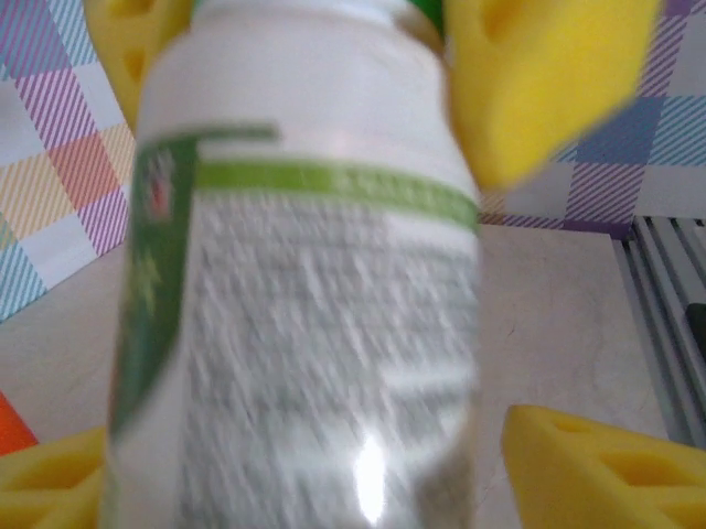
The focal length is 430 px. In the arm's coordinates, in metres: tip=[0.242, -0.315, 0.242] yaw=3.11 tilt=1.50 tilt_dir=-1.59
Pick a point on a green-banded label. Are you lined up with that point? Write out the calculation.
Green-banded label: pixel (320, 287)
Going straight down, the gripper lands: below the picture
Offset right in the picture ≈ 0.002 m
Offset up in the picture ≈ -0.025 m (measured parallel to the ground, though from here the point appears above the landing spot)
Picture right, in the arm's axes = (cos(yaw), sin(yaw)) = (cos(3.11), sin(3.11)) = (-1.000, 0.032)
Picture up, in the arm's axes = (-sin(yaw), cos(yaw)) = (-0.032, -1.000)
Move = offset right * picture right + offset up * picture up = 0.002 * (-1.000, 0.032) + (-0.025) * (-0.032, -1.000) = (-0.001, 0.025) m
New position = tip + move = (0.242, -0.315) + (-0.001, 0.025) = (0.241, -0.290) m
Length of the move = sqrt((-0.001)^2 + 0.025^2) = 0.025 m
Lined up (within 0.02 m)? 0.025 >= 0.02, so no
